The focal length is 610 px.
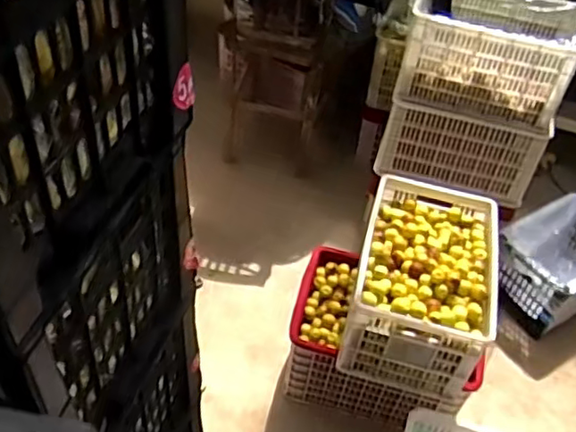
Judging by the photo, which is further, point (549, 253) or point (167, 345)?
point (549, 253)

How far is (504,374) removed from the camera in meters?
1.831

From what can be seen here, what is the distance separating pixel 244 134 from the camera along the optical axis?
2292mm

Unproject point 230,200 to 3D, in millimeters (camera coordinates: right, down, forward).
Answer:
(-221, -59, 2341)

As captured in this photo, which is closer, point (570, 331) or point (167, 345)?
point (167, 345)

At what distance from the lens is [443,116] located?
69.63 inches

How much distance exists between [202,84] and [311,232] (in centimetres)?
68.2

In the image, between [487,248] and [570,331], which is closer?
[487,248]

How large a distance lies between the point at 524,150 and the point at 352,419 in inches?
35.53

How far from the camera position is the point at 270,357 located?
1752 millimetres

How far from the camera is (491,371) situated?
1847mm

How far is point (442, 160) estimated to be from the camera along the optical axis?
6.120 ft

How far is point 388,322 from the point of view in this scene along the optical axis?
128.2 cm

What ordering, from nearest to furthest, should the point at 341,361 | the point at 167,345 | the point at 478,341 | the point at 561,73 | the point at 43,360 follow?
the point at 43,360
the point at 167,345
the point at 478,341
the point at 341,361
the point at 561,73

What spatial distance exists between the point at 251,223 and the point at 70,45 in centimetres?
197.7

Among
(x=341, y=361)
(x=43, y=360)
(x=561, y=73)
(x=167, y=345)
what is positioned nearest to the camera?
(x=43, y=360)

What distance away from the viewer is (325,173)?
7.568ft

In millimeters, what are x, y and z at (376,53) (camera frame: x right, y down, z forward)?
(308, -567, 2141)

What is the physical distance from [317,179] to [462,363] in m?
1.145

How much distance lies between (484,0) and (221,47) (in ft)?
3.385

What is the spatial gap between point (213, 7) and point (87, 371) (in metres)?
1.970

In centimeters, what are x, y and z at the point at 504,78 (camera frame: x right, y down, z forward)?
(57.4, -36.6, 162.8)

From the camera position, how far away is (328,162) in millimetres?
2290
